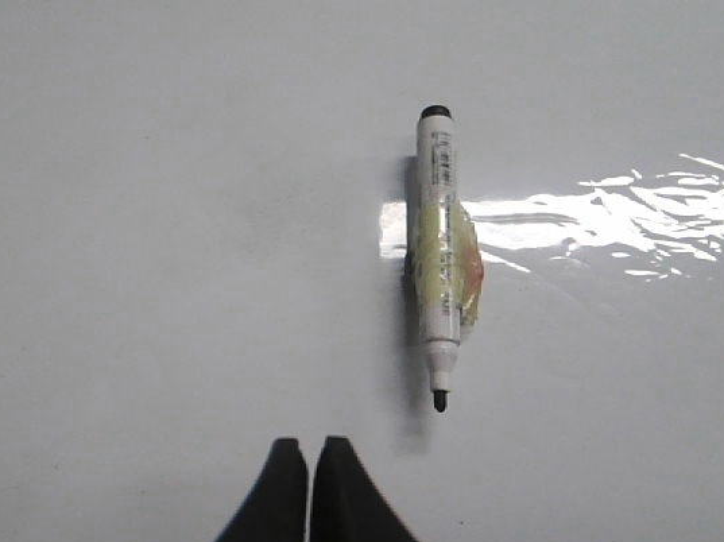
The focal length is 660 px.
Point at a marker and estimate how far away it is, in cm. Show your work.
Position in the image: (442, 242)
Edge pixels: (411, 262), (479, 252)
Size in the image = sqrt((479 - 411)^2 + (262 - 252)^2) = 69 px
Physical size: about 2.7 cm
Depth = focal length * physical size / size in the image = 660 * 2.7 / 69 = 25.8 cm
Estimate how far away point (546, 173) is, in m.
0.297
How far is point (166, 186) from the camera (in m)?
0.297
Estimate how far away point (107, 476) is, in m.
0.253
